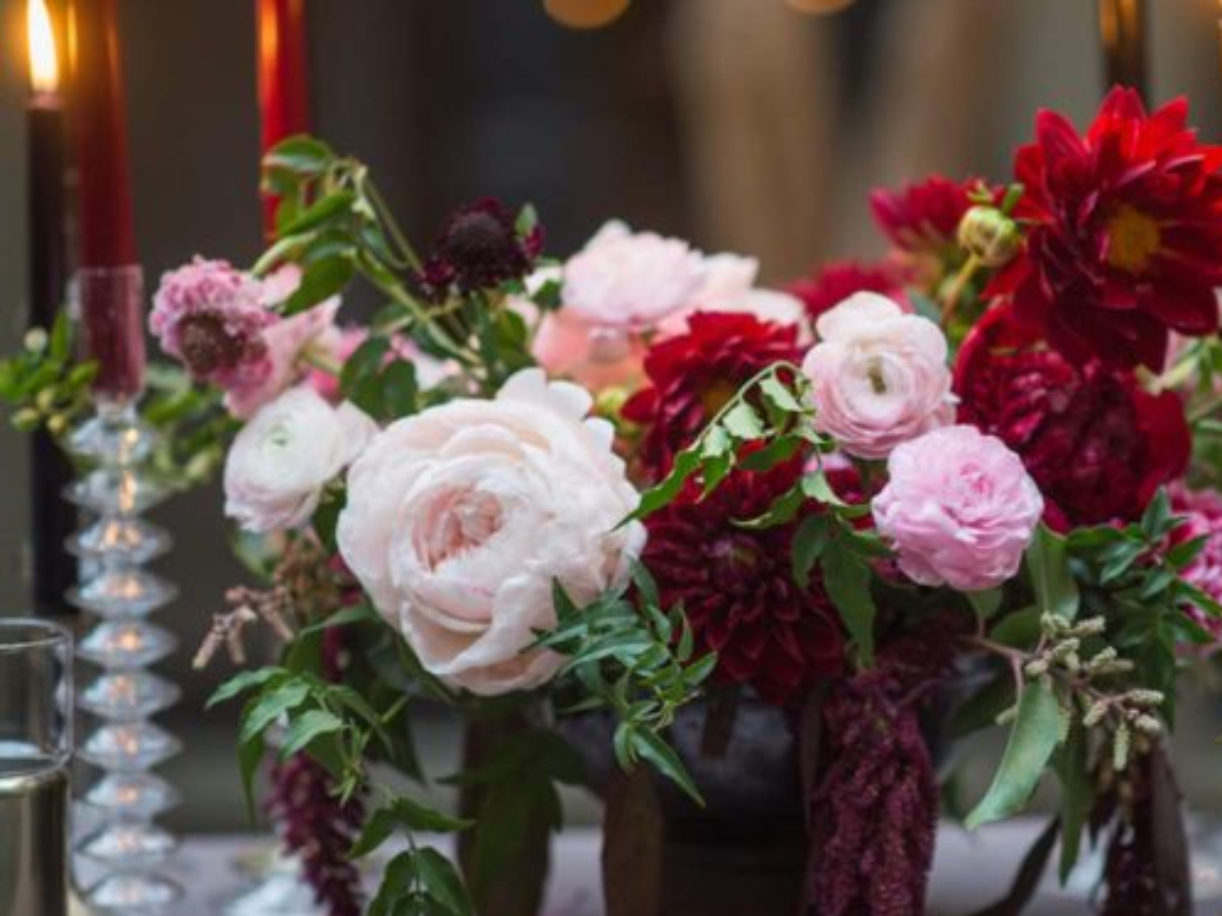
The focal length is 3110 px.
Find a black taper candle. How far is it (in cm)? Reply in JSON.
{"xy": [42, 317], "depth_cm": 129.3}
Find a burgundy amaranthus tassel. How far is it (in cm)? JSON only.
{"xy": [1120, 897], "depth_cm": 122.6}
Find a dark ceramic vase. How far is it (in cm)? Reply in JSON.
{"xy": [735, 831], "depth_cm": 122.5}
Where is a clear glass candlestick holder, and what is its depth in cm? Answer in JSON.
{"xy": [128, 691], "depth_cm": 126.1}
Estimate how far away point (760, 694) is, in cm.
117.4
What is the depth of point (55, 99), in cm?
128.4
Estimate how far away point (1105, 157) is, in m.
1.154
